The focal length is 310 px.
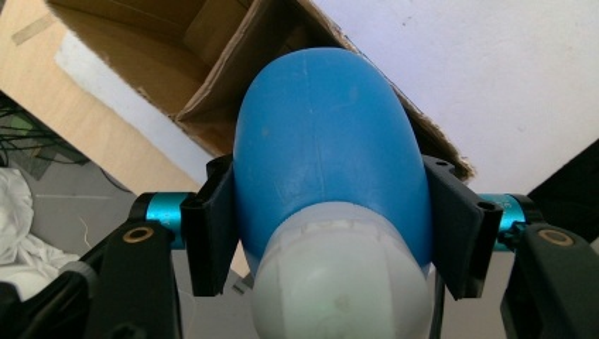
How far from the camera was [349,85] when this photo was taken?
92mm

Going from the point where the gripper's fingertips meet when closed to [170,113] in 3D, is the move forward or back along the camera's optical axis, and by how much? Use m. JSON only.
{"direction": "forward", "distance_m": 0.067}

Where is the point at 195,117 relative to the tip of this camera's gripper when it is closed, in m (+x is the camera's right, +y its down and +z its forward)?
(-0.076, -0.041, 0.083)

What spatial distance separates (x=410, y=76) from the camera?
311 mm

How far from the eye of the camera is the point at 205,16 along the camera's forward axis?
0.32 metres

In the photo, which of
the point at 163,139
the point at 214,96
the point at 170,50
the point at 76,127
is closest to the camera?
the point at 214,96

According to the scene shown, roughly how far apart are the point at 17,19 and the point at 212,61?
0.26m

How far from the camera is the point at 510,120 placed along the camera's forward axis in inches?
12.21

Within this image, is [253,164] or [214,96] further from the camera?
[214,96]

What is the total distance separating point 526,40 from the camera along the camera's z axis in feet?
0.95

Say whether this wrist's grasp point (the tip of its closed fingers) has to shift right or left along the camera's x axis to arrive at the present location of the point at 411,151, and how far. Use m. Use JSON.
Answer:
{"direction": "right", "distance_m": 0.024}

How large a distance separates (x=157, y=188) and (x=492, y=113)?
408 millimetres

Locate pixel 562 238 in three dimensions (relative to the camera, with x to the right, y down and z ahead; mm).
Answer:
(58, 15, 67)

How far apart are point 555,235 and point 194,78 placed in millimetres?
261

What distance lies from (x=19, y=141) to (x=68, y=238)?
44.2 cm

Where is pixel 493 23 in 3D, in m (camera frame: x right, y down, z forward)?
(0.184, -0.139, 0.288)

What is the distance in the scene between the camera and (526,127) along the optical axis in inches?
12.20

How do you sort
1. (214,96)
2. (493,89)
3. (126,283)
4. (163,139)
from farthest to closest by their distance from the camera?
(163,139) > (493,89) > (214,96) > (126,283)

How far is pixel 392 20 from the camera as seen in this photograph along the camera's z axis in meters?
0.30

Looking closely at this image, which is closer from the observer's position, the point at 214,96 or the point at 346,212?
the point at 346,212

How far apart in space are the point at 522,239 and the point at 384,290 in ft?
0.12

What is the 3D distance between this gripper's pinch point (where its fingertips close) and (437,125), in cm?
25.3

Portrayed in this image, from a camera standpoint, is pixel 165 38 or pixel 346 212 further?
pixel 165 38

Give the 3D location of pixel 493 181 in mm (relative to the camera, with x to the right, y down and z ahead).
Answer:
(209, 13, 329)

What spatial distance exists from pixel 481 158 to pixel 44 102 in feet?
1.76

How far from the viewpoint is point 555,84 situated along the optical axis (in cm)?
29.5

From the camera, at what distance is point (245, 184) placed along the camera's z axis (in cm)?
9.0
